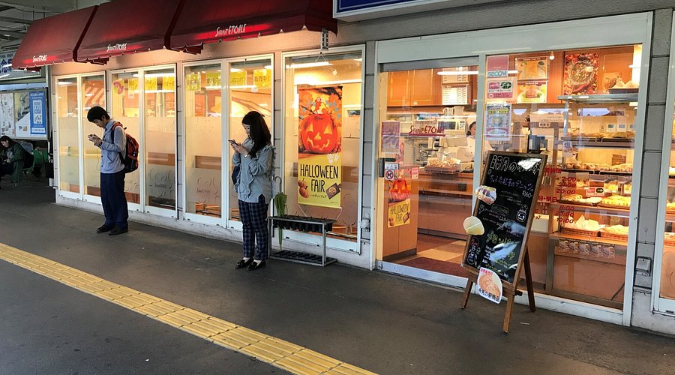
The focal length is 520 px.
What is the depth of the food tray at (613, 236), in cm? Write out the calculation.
Endpoints: (600, 235), (627, 238)
Physical span ≈ 25.4 cm
Span in pixels = √((627 − 600)² + (238 − 235)²) = 27 px
Depth = focal length × physical span / span in pixels = 520 × 25.4 / 27 = 489.2 cm
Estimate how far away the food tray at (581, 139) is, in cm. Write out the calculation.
Endpoints: (560, 138), (597, 139)
Physical span ≈ 36.5 cm
Span in pixels = √((597 − 560)² + (139 − 138)²) = 37 px
Depth = focal length × physical span / span in pixels = 520 × 36.5 / 37 = 513.0 cm
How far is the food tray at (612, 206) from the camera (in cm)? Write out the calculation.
Endpoints: (599, 206), (630, 207)
Physical span ≈ 29.1 cm
Span in pixels = √((630 − 599)² + (207 − 206)²) = 31 px
Depth = focal length × physical span / span in pixels = 520 × 29.1 / 31 = 488.1 cm
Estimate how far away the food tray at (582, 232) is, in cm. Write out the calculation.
Endpoints: (560, 230), (598, 234)
Physical span ≈ 37.2 cm
Span in pixels = √((598 − 560)² + (234 − 230)²) = 38 px
Depth = focal length × physical span / span in pixels = 520 × 37.2 / 38 = 509.1 cm
